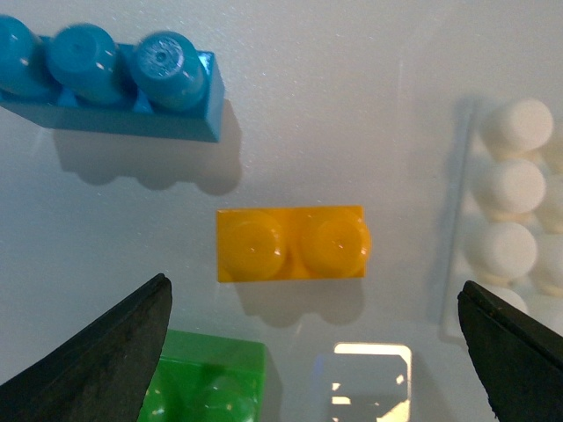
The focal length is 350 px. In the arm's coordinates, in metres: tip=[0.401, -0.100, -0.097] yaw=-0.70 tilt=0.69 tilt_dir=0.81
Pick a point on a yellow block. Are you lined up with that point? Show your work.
Yellow block: at (292, 243)
Where the gripper would land if lowered straight down: (295, 284)
Offset right in the picture ≈ -0.002 m
Offset up in the picture ≈ 0.017 m
Picture right, in the arm's axes = (cos(yaw), sin(yaw)) = (cos(-0.70), sin(-0.70)) = (0.765, -0.644)
Picture up, in the arm's axes = (-sin(yaw), cos(yaw)) = (0.644, 0.765)
Move = offset right × picture right + offset up × picture up = -0.002 × (0.765, -0.644) + 0.017 × (0.644, 0.765) = (0.009, 0.014) m
Goal = tip + move = (0.401, -0.100) + (0.009, 0.014) = (0.410, -0.086) m
Length of the move = √(0.009² + 0.014²) = 0.017 m
Lined up (within 0.02 m)? 0.017 < 0.02, so yes
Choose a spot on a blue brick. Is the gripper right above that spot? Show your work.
Blue brick: at (110, 78)
Where the gripper would land if lowered straight down: (295, 284)
Offset right in the picture ≈ -0.076 m
Offset up in the picture ≈ 0.078 m
Picture right, in the arm's axes = (cos(yaw), sin(yaw)) = (cos(-0.70), sin(-0.70)) = (0.765, -0.644)
Picture up, in the arm's axes = (-sin(yaw), cos(yaw)) = (0.644, 0.765)
Move = offset right × picture right + offset up × picture up = -0.076 × (0.765, -0.644) + 0.078 × (0.644, 0.765) = (-0.008, 0.109) m
Goal = tip + move = (0.401, -0.100) + (-0.008, 0.109) = (0.393, 0.009) m
Length of the move = √((-0.008)² + 0.109²) = 0.109 m
Lined up (within 0.02 m)? 0.109 ≥ 0.02, so no
